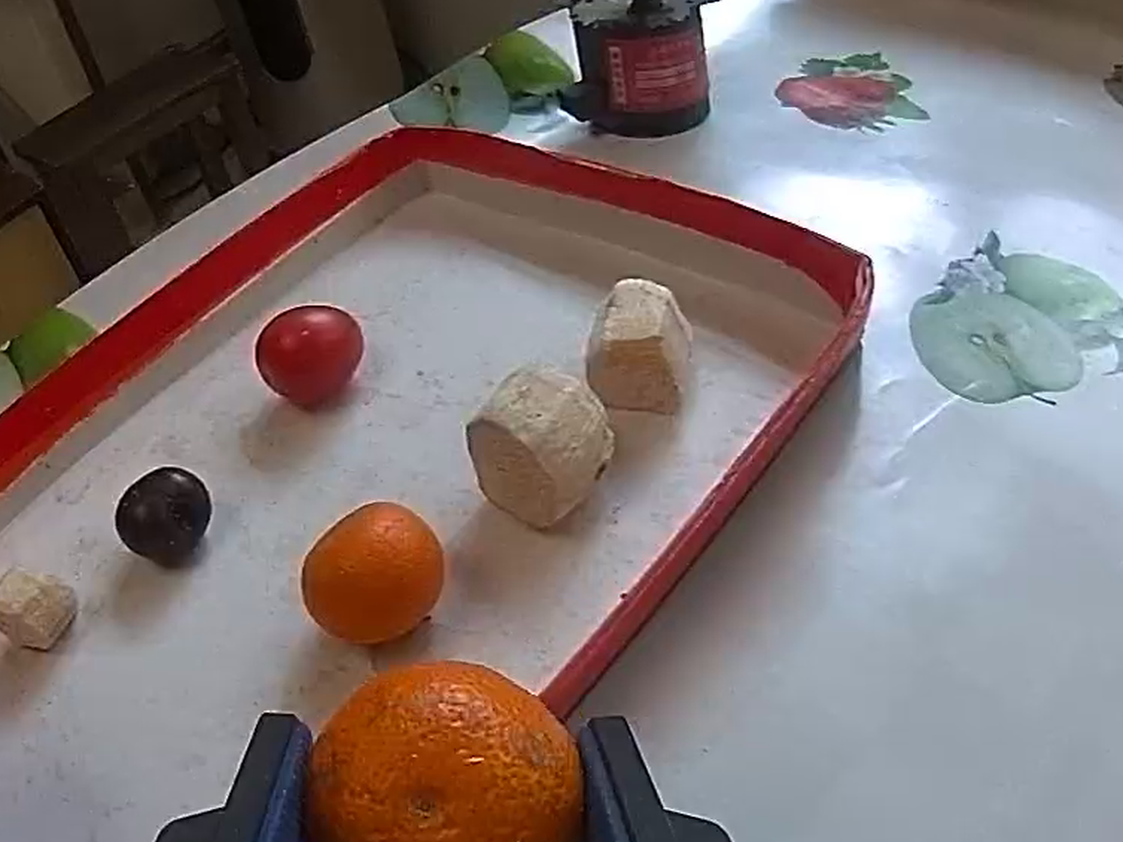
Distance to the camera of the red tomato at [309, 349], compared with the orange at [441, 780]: farther.
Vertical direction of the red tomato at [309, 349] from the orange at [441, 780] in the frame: up
